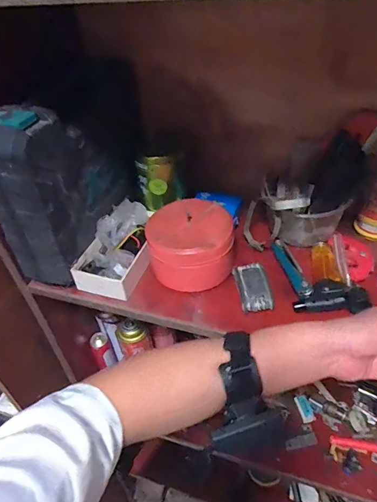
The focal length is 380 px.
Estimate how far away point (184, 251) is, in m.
0.51
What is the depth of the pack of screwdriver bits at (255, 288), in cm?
53.0
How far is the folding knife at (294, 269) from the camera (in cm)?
54.8
